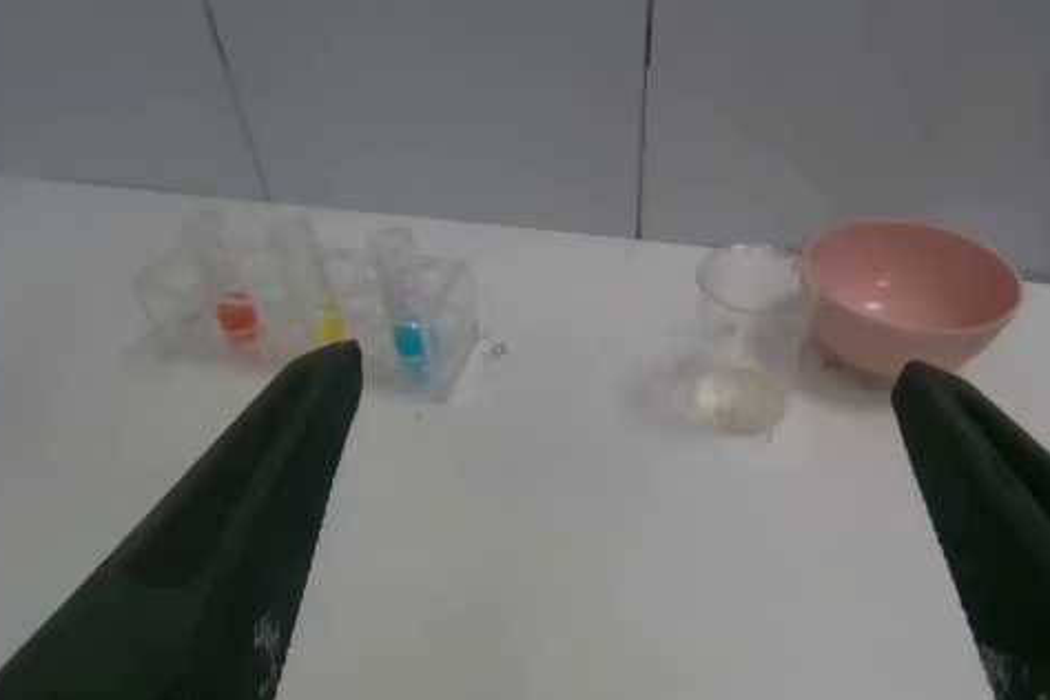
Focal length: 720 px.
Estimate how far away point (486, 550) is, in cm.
44.0
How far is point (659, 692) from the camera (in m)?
0.37
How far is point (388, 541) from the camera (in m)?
0.45
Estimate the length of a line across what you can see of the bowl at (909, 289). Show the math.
True size ≈ 13.5 cm
Edge pixels: (809, 300), (1020, 300)
Apparent size = 1020 − 809 = 211 px
